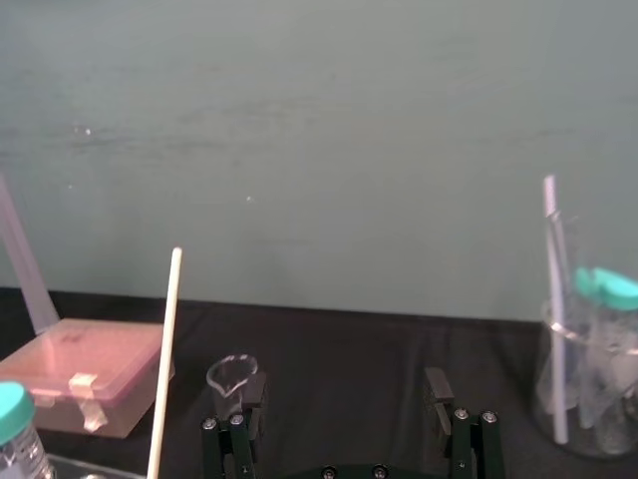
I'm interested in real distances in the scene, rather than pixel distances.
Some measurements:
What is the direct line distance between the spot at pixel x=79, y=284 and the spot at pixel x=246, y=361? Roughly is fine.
0.80m
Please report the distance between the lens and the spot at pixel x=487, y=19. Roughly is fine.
0.56m
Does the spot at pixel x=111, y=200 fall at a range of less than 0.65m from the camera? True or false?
false
